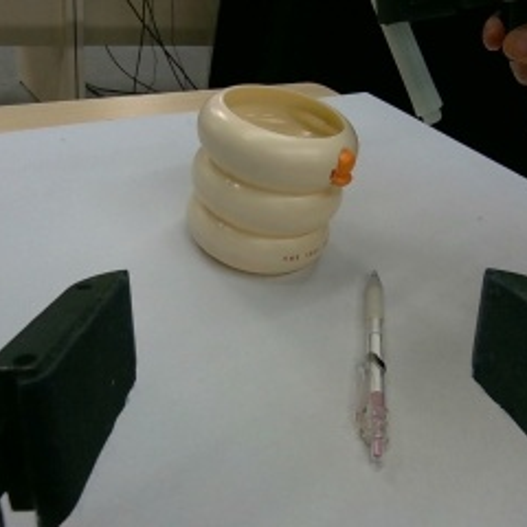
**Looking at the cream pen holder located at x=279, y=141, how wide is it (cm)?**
Around 9.3 cm.

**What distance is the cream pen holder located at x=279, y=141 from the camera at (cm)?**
Around 26.1 cm.

